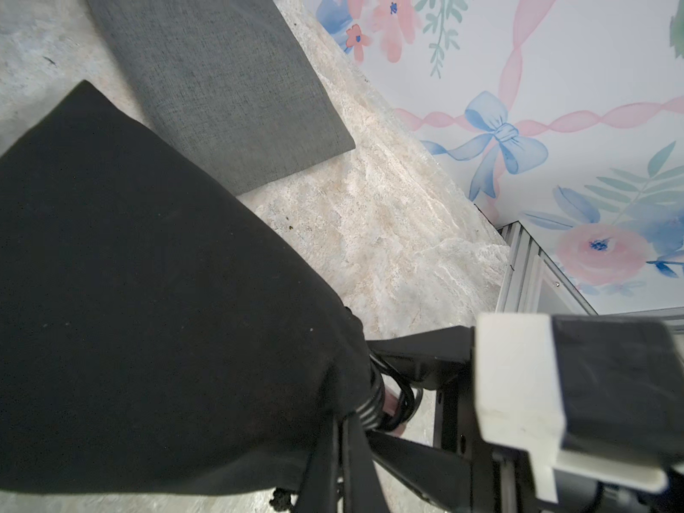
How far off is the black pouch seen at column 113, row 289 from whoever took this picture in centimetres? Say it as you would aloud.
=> Fourteen centimetres
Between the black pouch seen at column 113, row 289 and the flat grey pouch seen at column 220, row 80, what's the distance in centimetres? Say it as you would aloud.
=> Twenty-three centimetres
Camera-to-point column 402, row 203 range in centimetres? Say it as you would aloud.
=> Forty centimetres
